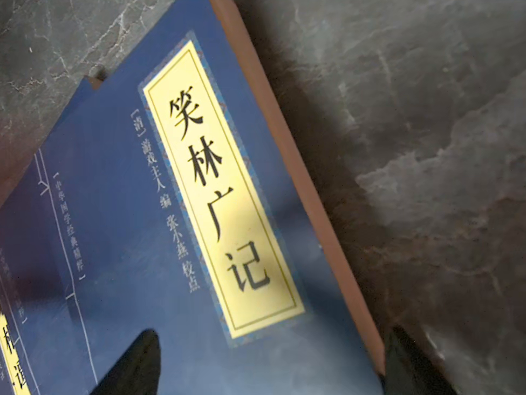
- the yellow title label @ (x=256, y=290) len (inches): 4
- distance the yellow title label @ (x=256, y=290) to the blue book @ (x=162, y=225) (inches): 2
